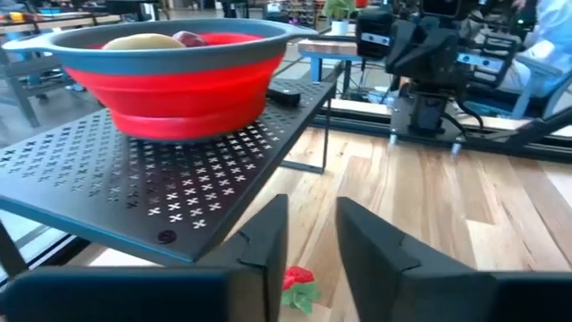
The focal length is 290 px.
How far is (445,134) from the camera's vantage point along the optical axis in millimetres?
520

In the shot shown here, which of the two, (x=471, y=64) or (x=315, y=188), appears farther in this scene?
(x=315, y=188)

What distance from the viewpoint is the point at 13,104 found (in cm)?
262.2

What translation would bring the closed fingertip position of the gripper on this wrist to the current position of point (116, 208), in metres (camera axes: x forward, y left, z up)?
(0.062, 0.112, -0.008)

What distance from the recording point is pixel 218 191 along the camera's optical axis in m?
0.187

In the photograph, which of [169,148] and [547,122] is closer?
[169,148]

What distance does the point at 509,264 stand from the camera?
30.2 cm

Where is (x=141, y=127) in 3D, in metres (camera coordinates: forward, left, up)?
(0.221, 0.112, 0.027)

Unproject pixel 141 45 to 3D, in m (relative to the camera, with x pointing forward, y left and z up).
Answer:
(0.203, 0.104, 0.083)

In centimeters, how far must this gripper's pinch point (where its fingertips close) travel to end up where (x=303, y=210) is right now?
27.1

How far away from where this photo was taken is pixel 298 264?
0.996 ft

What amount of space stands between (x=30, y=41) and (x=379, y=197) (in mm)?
392

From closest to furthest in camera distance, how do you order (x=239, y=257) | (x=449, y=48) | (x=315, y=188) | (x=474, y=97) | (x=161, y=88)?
(x=239, y=257) → (x=161, y=88) → (x=449, y=48) → (x=315, y=188) → (x=474, y=97)

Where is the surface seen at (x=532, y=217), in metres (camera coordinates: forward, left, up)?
(0.362, -0.309, -0.069)

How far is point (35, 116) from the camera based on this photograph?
2649 millimetres

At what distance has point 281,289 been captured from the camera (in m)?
0.084

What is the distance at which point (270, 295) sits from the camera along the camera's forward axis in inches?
2.52

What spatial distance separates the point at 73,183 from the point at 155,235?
8.8 cm

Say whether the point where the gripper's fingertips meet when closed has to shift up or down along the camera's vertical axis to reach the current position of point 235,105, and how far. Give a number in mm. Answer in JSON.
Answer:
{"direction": "up", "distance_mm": 64}

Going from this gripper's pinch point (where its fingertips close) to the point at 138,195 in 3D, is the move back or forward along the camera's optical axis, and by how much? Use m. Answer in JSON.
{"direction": "forward", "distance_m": 0.074}

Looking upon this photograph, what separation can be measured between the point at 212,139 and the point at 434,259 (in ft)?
0.706

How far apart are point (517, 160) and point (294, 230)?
41.5 cm

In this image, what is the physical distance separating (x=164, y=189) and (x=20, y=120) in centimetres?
344.0

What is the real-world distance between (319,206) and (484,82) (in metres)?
0.243

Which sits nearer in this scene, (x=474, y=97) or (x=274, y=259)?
(x=274, y=259)

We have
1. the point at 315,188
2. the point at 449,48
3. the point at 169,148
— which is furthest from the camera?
the point at 315,188

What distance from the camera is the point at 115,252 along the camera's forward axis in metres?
0.317
